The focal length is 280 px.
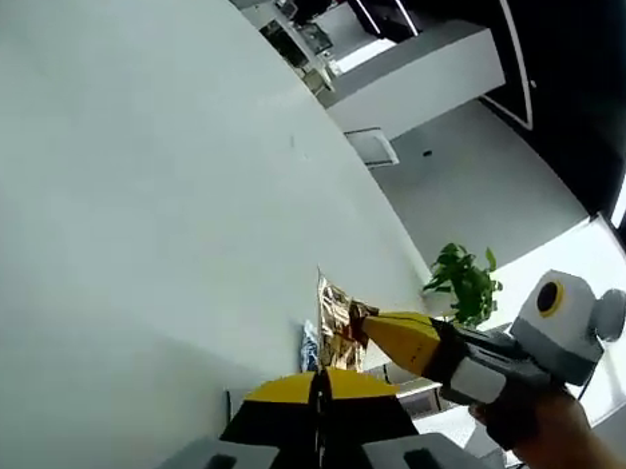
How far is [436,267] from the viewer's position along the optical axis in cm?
108.8

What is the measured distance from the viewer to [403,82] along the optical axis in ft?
8.06

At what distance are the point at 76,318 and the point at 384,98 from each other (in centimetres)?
299.9

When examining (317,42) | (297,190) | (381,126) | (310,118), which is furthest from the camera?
(317,42)

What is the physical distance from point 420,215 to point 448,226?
1.177 ft

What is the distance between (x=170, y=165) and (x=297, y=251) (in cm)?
17.0

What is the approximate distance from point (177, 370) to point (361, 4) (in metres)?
6.77

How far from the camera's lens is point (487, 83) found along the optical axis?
239.9 cm

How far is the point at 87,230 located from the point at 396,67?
2.96 metres

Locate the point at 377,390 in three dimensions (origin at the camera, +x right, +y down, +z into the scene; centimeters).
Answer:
(2.2, 5.4, 8.5)

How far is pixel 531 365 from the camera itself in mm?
132

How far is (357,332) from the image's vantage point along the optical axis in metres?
0.17

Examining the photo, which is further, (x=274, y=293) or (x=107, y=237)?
(x=274, y=293)

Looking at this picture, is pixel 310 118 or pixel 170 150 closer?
pixel 170 150

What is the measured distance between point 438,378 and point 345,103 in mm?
2860

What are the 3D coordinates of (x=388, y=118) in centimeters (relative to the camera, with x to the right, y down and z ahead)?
(80.9, -124.8, 278.2)

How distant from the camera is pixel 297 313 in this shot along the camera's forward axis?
0.858 ft

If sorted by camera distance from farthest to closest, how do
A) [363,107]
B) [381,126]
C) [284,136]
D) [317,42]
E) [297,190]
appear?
[317,42] > [381,126] > [363,107] > [284,136] > [297,190]

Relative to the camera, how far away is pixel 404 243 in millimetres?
1216

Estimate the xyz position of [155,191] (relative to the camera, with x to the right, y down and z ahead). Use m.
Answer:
(-0.110, -0.031, 0.175)

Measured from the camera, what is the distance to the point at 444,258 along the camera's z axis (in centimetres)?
107.8

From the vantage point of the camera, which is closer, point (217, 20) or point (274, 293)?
point (274, 293)

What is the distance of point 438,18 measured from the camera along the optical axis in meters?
3.18
